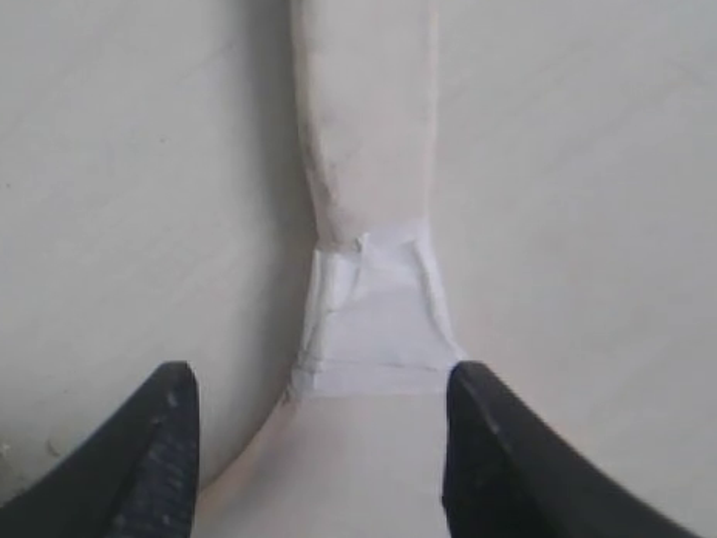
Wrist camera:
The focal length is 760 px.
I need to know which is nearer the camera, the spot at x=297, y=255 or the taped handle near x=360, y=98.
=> taped handle near x=360, y=98
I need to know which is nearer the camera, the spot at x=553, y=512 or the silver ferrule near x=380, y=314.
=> spot at x=553, y=512
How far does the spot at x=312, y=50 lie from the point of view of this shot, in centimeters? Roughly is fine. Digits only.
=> 13
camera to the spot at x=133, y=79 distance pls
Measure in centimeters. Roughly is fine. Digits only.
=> 14
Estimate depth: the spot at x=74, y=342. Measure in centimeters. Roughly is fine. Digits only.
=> 15
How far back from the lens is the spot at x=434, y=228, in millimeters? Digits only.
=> 154
